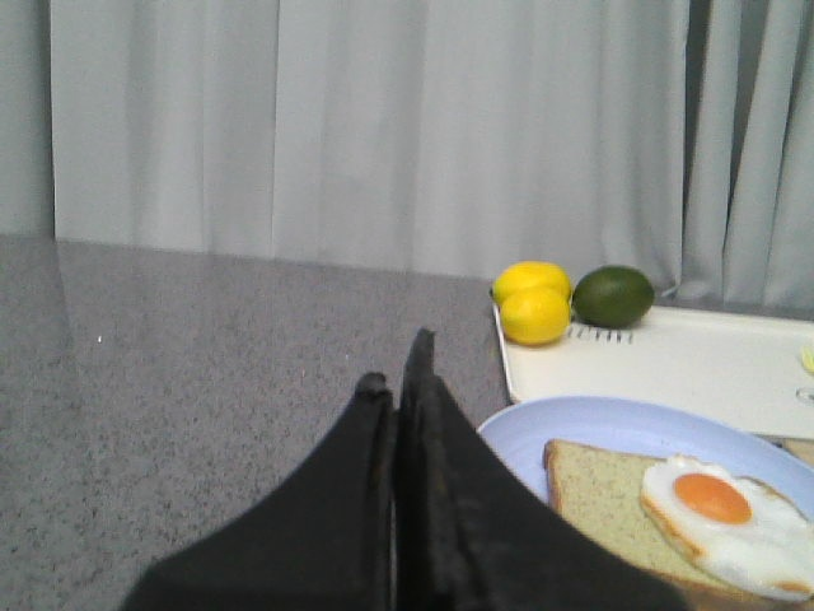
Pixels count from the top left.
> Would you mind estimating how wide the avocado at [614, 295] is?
3.2 inches
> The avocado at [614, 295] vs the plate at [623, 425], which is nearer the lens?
the plate
